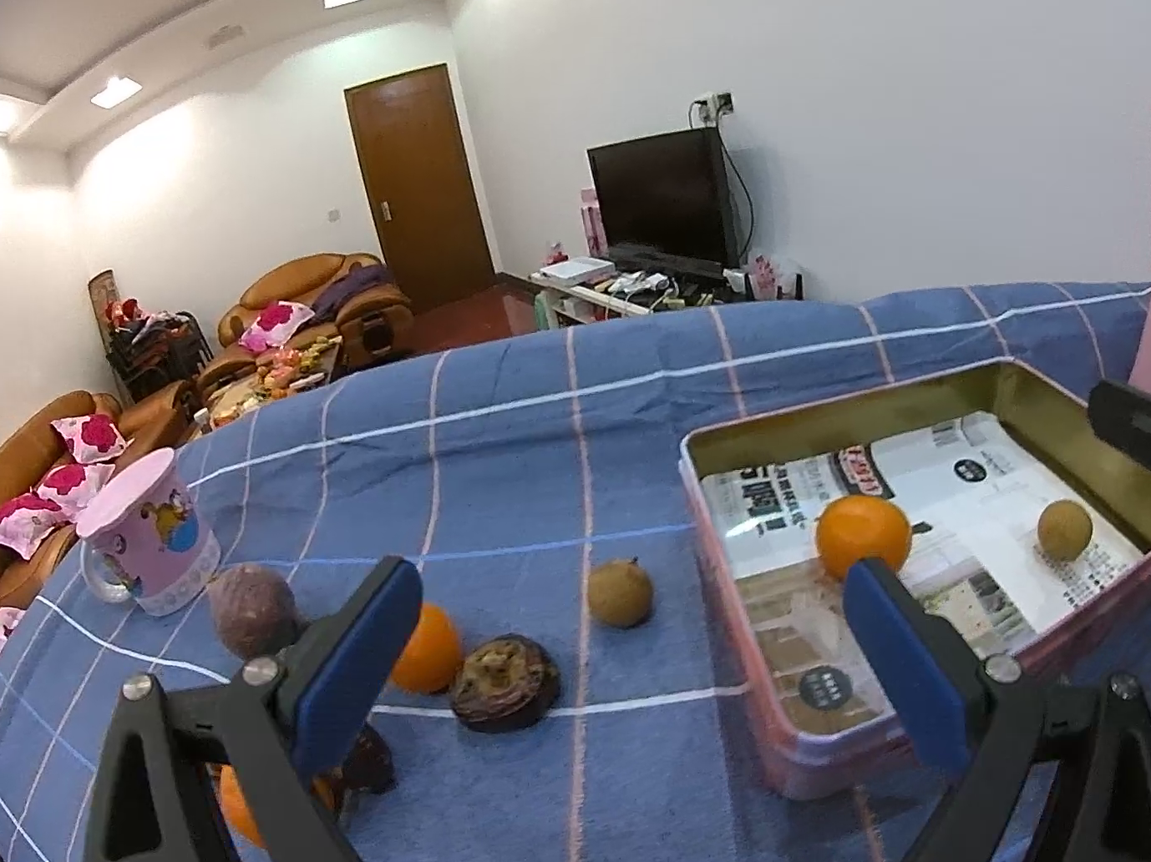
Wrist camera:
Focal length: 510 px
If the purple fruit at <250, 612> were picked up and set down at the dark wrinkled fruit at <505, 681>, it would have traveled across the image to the right.
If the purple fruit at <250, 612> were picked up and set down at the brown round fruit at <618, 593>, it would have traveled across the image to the right.
